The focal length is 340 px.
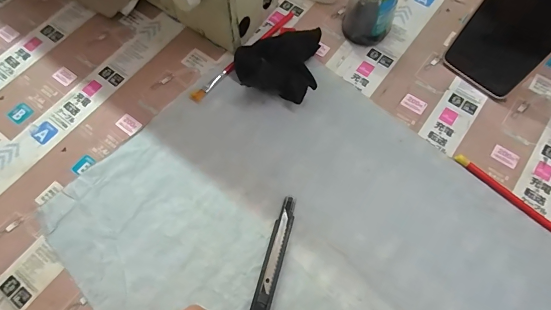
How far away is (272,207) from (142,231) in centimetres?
11.3

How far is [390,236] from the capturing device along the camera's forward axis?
0.294 meters

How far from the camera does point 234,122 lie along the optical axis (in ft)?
1.124

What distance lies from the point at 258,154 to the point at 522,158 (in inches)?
9.75

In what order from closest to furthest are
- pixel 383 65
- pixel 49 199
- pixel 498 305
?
pixel 498 305
pixel 49 199
pixel 383 65

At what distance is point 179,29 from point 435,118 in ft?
0.952

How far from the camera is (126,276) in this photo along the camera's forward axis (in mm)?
282

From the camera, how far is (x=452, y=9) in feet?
1.303

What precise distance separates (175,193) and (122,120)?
97 millimetres

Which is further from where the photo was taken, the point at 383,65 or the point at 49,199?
the point at 383,65

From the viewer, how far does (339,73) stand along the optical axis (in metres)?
0.364

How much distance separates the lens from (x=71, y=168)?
12.62 inches

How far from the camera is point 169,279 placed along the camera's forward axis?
0.920ft

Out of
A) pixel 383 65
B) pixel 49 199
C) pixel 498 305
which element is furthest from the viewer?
pixel 383 65

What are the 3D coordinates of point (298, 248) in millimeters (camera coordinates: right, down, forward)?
(20, 79, 292)

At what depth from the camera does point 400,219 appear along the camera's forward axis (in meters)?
0.299

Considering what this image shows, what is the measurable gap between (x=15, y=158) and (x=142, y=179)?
0.411 ft

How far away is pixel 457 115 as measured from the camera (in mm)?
343

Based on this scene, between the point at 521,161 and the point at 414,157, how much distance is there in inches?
3.97

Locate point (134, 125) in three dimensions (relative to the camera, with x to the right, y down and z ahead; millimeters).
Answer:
(-139, -30, 341)

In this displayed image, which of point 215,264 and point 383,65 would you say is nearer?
point 215,264

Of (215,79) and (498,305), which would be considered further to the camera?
(215,79)

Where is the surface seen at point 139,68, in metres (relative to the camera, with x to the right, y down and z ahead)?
(-0.145, -0.093, 0.369)
